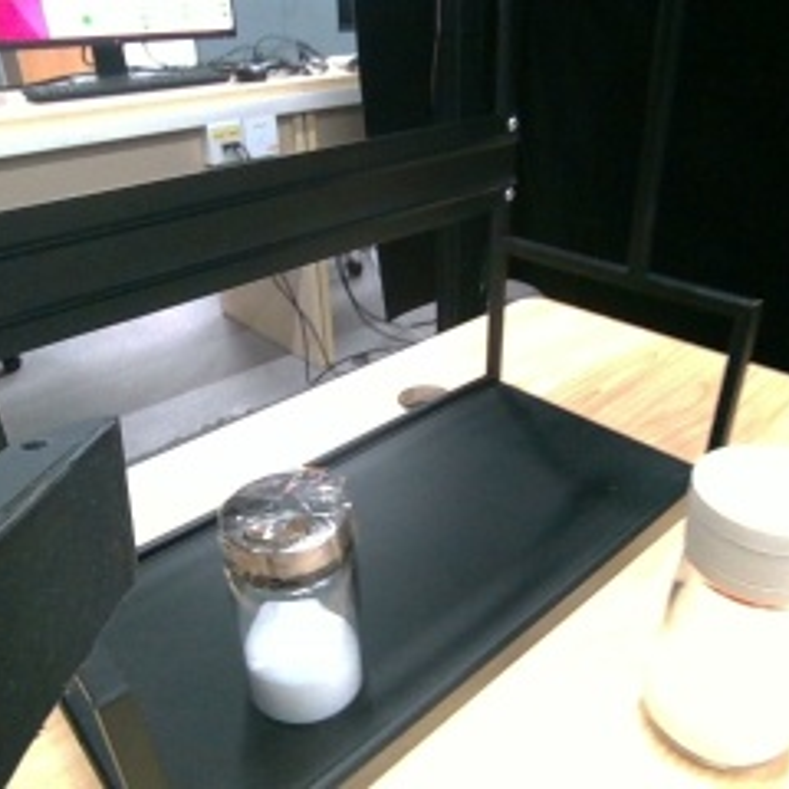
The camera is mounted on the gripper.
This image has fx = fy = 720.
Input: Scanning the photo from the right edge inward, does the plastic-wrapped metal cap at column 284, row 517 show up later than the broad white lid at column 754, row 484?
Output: yes
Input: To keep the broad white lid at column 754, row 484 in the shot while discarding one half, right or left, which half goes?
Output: left
